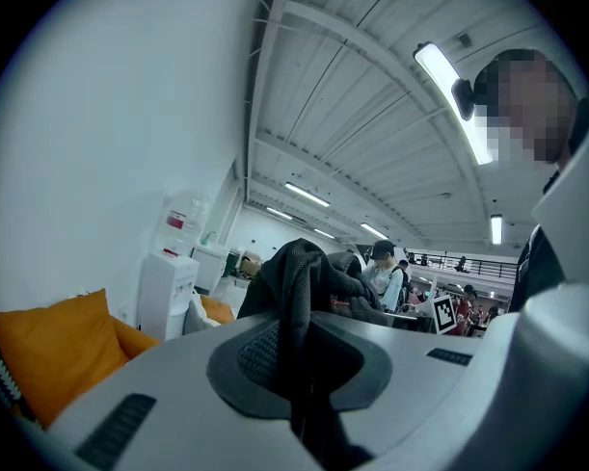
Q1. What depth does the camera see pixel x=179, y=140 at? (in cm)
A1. 74.5 cm from the camera.

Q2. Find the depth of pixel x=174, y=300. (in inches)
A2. About 31.1 in.

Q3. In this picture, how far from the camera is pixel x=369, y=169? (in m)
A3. 2.148 m, roughly.

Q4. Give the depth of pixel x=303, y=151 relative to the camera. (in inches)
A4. Its depth is about 91.3 in.

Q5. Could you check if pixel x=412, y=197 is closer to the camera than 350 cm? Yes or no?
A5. Yes

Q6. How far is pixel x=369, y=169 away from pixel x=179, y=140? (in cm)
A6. About 250.2 cm, straight-line.

